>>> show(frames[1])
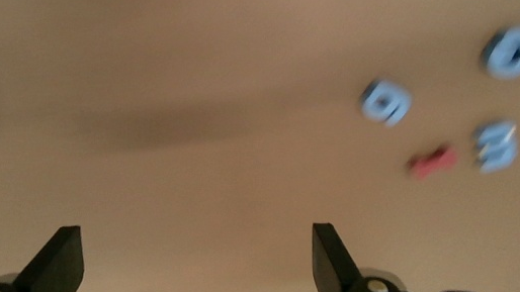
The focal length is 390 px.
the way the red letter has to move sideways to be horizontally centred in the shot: left.
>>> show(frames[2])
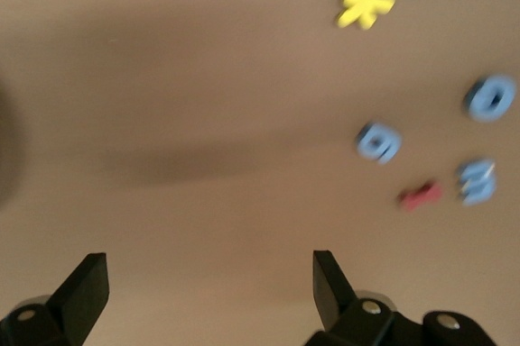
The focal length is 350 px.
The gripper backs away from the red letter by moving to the left.
